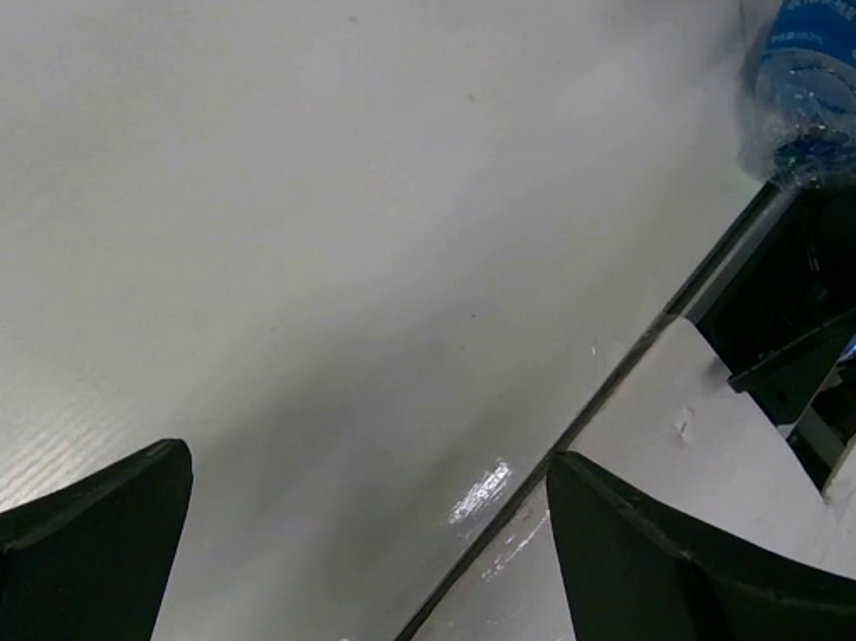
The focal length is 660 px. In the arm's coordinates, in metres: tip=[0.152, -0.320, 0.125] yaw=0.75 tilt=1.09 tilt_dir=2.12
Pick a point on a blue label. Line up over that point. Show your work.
Blue label: pixel (841, 19)
Spot straight below the gripper: (279, 477)
Offset right in the picture ≈ 0.258 m
Offset up in the picture ≈ 0.224 m
Picture right, in the arm's axes = (cos(yaw), sin(yaw)) = (cos(0.75), sin(0.75)) = (0.732, 0.682)
Picture up, in the arm's axes = (-sin(yaw), cos(yaw)) = (-0.682, 0.732)
Move = offset right * picture right + offset up * picture up = 0.258 * (0.732, 0.682) + 0.224 * (-0.682, 0.732) = (0.036, 0.340) m
New position = tip + move = (0.152, -0.320) + (0.036, 0.340) = (0.188, 0.020) m
Length of the move = sqrt(0.036^2 + 0.340^2) = 0.342 m
Already lined up (within 0.02 m)? 0.342 >= 0.02, so no
